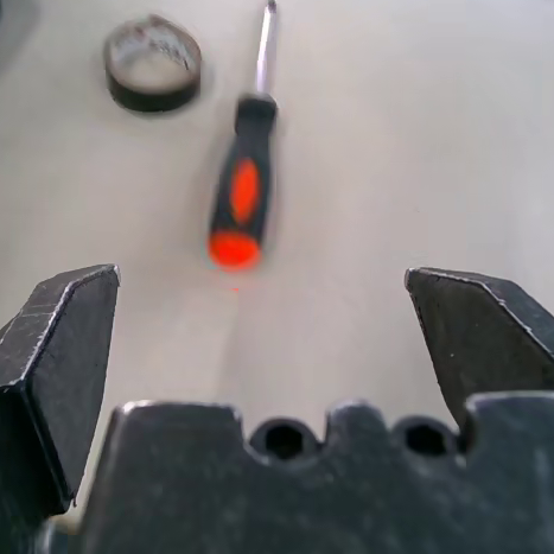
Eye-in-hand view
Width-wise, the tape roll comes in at 4.8 cm.
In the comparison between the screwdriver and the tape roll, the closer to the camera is the screwdriver.
